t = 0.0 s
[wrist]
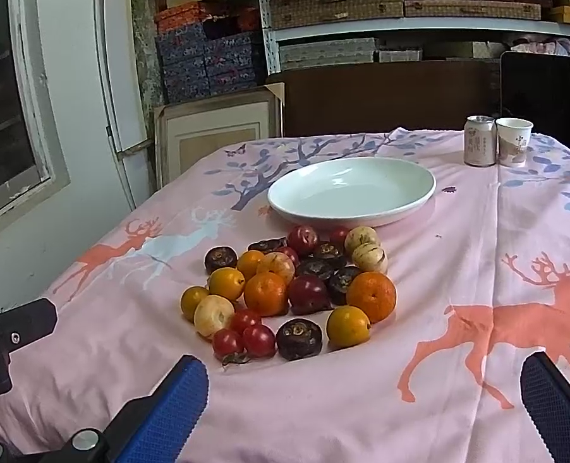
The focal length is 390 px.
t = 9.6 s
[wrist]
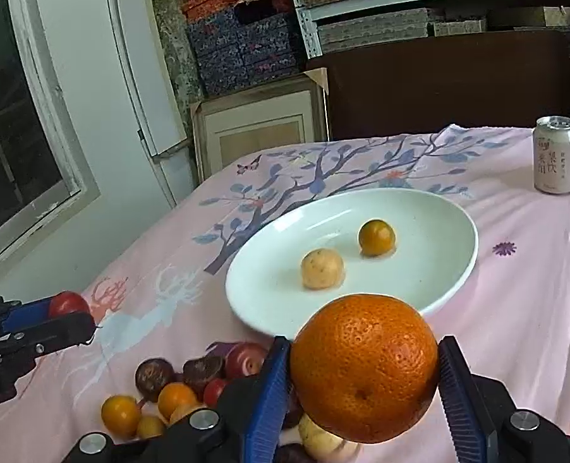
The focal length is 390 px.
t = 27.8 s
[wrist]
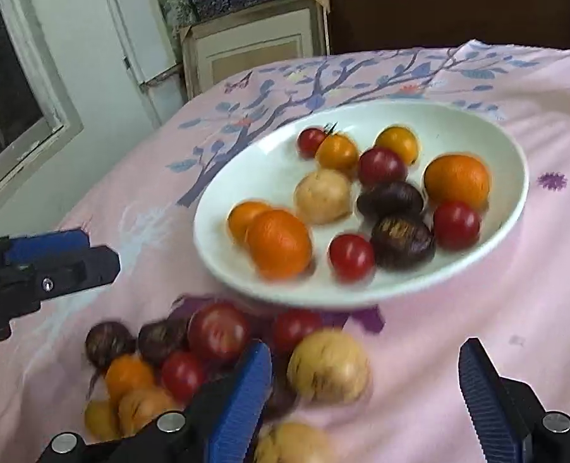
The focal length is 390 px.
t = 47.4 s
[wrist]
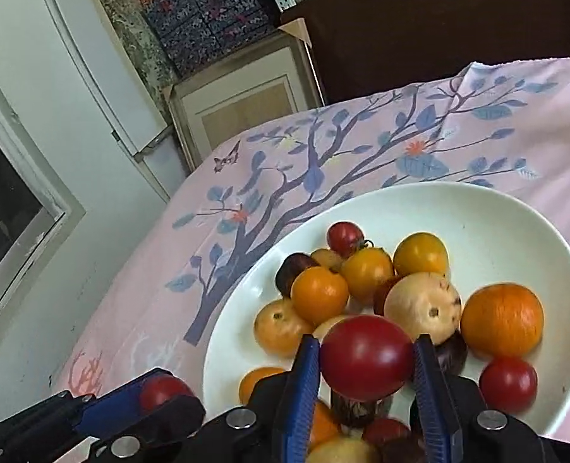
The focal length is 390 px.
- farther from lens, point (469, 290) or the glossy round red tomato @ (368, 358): point (469, 290)
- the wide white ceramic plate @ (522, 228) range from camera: 8.7 inches
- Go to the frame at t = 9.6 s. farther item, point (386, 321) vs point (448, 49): point (448, 49)
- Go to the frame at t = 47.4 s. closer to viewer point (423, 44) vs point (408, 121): point (408, 121)
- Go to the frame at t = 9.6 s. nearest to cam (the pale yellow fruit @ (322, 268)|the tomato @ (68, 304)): the tomato
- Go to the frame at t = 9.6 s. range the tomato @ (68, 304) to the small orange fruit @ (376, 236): 11.5 inches
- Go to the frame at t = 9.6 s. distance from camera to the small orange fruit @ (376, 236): 15.3 inches
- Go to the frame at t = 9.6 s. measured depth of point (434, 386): 4.0 inches
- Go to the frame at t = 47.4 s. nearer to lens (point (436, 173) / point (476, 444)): point (476, 444)
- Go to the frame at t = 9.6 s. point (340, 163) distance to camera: 26.7 inches
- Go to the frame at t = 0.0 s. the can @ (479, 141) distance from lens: 25.4 inches
